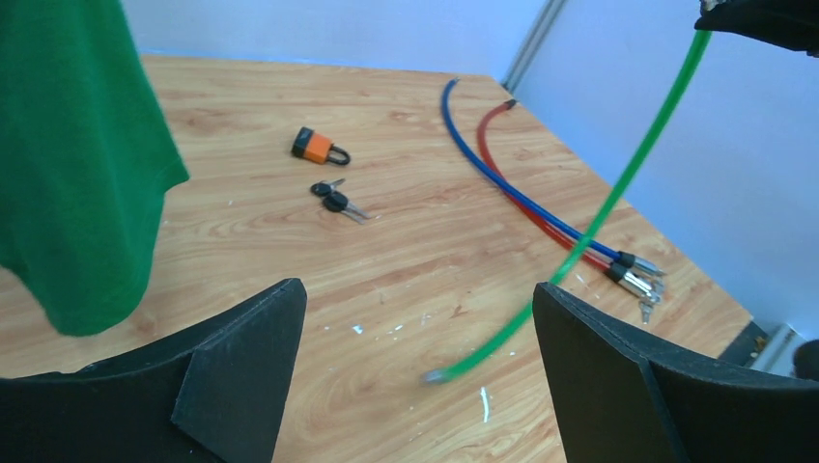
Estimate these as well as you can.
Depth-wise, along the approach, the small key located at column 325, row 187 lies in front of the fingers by 27.6 centimetres.
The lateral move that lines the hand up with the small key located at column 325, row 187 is 11.2 centimetres left.
